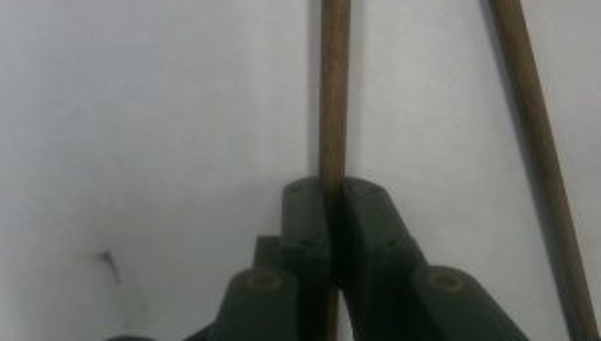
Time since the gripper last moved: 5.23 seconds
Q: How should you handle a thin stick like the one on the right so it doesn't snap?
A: Grip it gently near its middle.
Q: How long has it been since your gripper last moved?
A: 5.23 seconds
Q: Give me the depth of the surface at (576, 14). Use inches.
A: about 4.3 in
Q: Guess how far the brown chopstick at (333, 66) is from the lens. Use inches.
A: about 4.2 in
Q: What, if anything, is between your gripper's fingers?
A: A thin brown stick is between my gripper's fingers.
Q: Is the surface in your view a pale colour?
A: Yes, it's pale.
